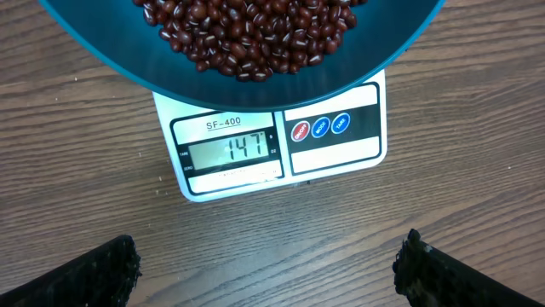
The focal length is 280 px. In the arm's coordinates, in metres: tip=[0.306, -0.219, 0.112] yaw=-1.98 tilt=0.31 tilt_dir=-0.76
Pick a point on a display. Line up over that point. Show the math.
Display: pixel (243, 147)
Going straight down, the gripper lands at: (256, 177)
Gap right in the image ≈ -0.009 m
Gap up in the image ≈ 0.022 m
Image right, in the arm's axes = (cos(yaw), sin(yaw)) = (cos(-1.98), sin(-1.98)) = (-0.398, -0.917)
Image up, in the arm's axes = (-sin(yaw), cos(yaw)) = (0.917, -0.398)
Move = gap right × image right + gap up × image up = -0.009 × (-0.398, -0.917) + 0.022 × (0.917, -0.398) = (0.024, -0.001) m
Target = tip + move = (0.306, -0.219) + (0.024, -0.001) = (0.330, -0.220) m
Length of the move = √(0.024² + (-0.001)²) = 0.024 m
Lined up before moving (within 0.02 m)? 0.024 ≥ 0.02, so no
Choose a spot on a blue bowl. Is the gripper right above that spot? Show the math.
Blue bowl: pixel (105, 22)
Going straight down, the gripper lands at: (256, 177)
Gap right in the image ≈ -0.064 m
Gap up in the image ≈ 0.083 m
Image right, in the arm's axes = (cos(yaw), sin(yaw)) = (cos(-1.98), sin(-1.98)) = (-0.398, -0.917)
Image up, in the arm's axes = (-sin(yaw), cos(yaw)) = (0.917, -0.398)
Move = gap right × image right + gap up × image up = -0.064 × (-0.398, -0.917) + 0.083 × (0.917, -0.398) = (0.102, 0.026) m
Target = tip + move = (0.306, -0.219) + (0.102, 0.026) = (0.408, -0.193) m
Length of the move = √(0.102² + 0.026²) = 0.105 m
Lined up (within 0.02 m)? 0.105 ≥ 0.02, so no
